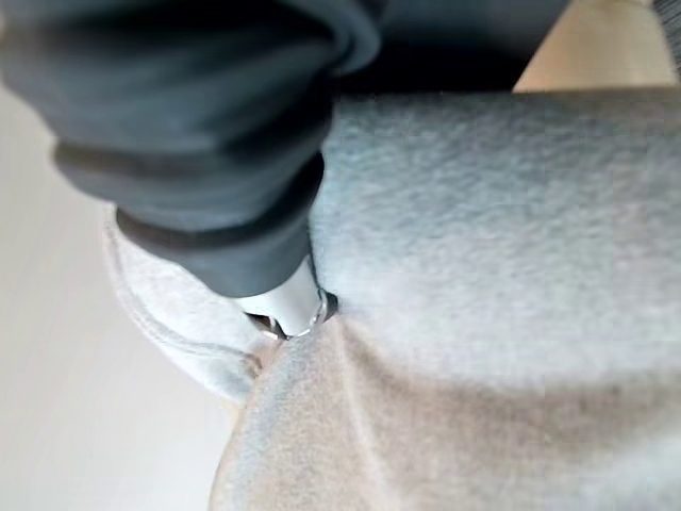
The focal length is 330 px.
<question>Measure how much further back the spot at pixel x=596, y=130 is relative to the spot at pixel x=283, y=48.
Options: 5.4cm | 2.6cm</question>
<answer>2.6cm</answer>
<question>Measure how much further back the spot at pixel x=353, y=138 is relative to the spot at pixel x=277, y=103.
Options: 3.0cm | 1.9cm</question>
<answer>3.0cm</answer>
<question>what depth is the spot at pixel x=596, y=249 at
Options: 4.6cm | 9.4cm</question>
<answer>9.4cm</answer>
